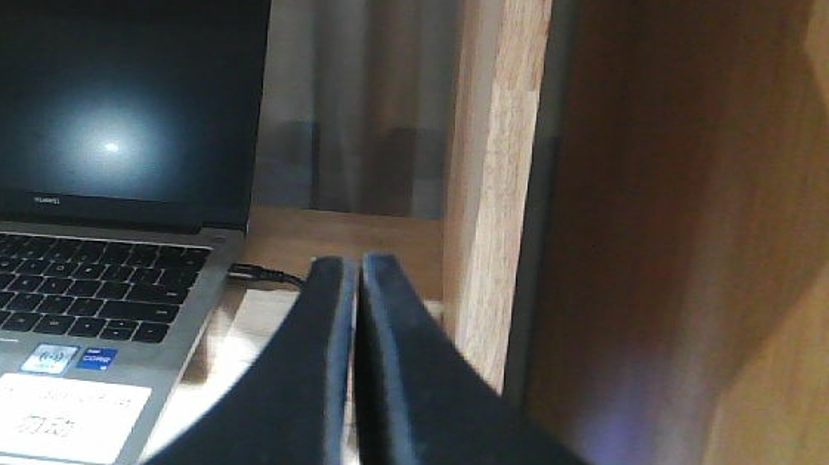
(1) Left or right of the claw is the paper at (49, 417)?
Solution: Left
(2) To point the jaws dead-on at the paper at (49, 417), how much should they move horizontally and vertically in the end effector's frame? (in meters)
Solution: 0.146 m left and 0.186 m down
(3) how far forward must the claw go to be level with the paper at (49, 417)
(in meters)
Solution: 0.180 m
